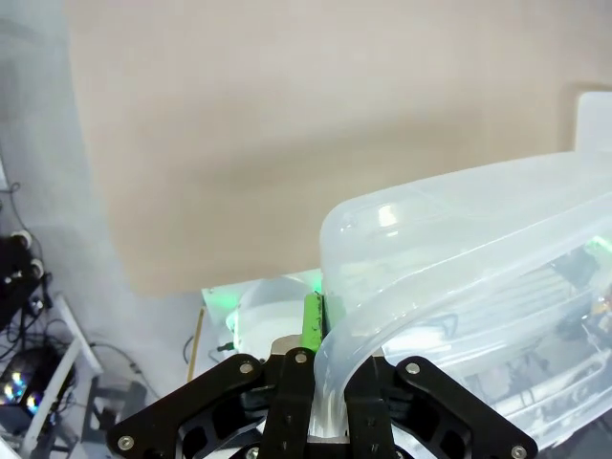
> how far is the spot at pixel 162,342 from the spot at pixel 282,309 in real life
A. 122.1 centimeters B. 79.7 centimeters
A. 122.1 centimeters
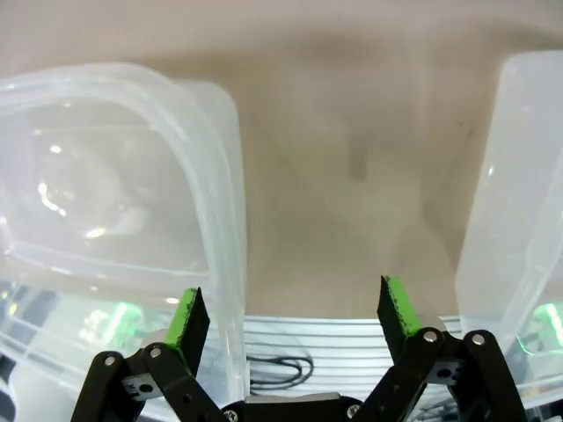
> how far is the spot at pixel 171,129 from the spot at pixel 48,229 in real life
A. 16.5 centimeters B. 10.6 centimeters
A. 16.5 centimeters
